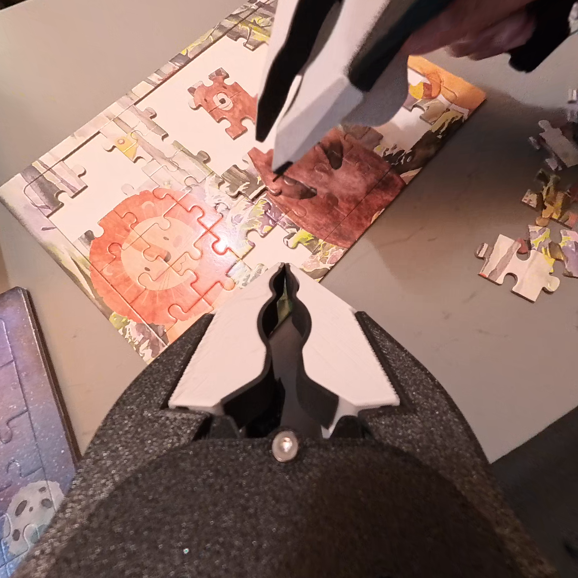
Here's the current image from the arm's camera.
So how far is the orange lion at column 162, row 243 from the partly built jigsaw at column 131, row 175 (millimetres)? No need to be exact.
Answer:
approx 62 millimetres
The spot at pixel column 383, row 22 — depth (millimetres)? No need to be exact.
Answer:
Its depth is about 82 millimetres.
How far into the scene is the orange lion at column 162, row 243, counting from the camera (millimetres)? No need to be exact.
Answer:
About 162 millimetres from the camera.
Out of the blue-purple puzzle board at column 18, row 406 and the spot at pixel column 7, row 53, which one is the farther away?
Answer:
I think the spot at pixel column 7, row 53.
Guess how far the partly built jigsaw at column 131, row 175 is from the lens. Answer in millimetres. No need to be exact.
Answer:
Looks like 176 millimetres.
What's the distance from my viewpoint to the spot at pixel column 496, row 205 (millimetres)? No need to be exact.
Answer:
I'd estimate 162 millimetres.
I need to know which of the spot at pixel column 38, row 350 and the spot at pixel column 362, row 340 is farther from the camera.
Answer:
The spot at pixel column 38, row 350 is further.
